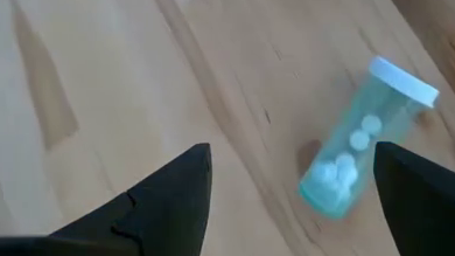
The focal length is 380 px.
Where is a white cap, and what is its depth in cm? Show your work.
Position in the image: (401, 81)
Edge pixels: (371, 63), (434, 100)
Size in pixels = √((434 − 371)² + (100 − 63)²) = 73 px
Actual size ≈ 2.5 cm
Distance from the camera = focal length × actual size / size in pixels = 380 × 2.5 / 73 = 13.0 cm
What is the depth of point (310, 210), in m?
0.165
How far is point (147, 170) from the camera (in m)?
0.201
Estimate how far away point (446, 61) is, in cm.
14.6
